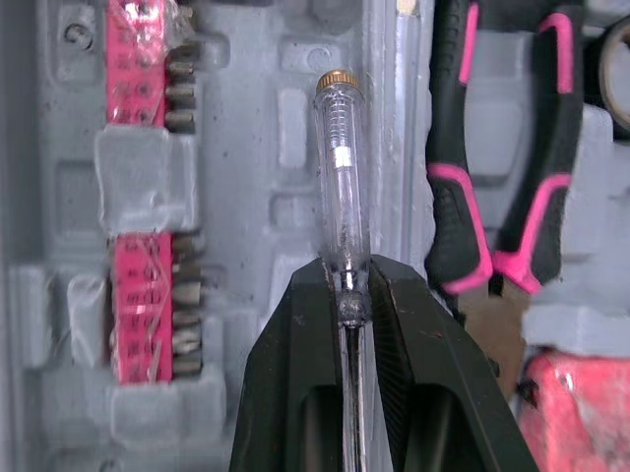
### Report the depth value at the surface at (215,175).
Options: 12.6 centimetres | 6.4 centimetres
12.6 centimetres

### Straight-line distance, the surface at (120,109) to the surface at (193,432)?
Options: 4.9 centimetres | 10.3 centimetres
10.3 centimetres

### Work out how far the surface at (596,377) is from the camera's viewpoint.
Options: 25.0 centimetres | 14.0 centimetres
14.0 centimetres

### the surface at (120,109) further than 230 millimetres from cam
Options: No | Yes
No

